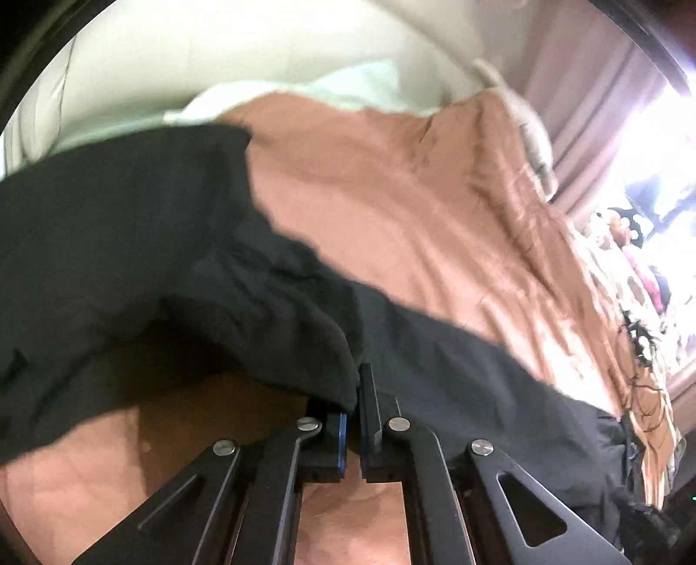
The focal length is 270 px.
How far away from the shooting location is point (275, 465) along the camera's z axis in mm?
57

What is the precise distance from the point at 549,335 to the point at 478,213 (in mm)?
274

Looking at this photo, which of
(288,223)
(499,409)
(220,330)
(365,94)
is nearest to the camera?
(220,330)

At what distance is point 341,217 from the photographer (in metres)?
0.28

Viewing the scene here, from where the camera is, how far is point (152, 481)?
81 millimetres

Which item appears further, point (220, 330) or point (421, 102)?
point (421, 102)

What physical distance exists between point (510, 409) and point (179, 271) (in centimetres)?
24.1

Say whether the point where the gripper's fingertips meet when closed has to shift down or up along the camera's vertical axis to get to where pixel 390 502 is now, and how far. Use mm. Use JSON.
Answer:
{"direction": "down", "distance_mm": 81}

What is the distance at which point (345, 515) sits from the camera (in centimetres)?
10.9

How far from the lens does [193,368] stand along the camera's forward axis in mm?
120

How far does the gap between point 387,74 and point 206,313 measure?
0.77 m

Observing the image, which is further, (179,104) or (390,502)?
(179,104)

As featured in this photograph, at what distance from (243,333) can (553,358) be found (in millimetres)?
401

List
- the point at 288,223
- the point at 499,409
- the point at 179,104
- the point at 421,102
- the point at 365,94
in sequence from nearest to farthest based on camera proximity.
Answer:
the point at 499,409
the point at 288,223
the point at 179,104
the point at 365,94
the point at 421,102

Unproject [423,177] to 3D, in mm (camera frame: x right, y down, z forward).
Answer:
(149, -243, 474)

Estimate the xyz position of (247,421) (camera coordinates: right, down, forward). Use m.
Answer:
(-0.052, 0.062, 0.121)

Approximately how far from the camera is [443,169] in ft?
1.64

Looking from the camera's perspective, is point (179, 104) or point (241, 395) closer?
point (241, 395)

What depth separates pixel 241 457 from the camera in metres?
0.06

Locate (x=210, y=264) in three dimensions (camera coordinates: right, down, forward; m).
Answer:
(-0.077, -0.020, 0.135)

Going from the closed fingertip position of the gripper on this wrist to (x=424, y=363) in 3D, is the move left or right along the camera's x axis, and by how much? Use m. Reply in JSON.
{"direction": "right", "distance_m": 0.051}

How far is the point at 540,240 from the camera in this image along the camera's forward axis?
452mm

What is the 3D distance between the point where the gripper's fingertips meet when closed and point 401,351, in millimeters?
57

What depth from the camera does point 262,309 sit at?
123 mm

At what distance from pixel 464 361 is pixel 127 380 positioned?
211 mm

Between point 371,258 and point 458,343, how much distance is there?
0.385 ft

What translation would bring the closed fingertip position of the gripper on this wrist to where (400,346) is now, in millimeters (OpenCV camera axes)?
(36, -4, 46)
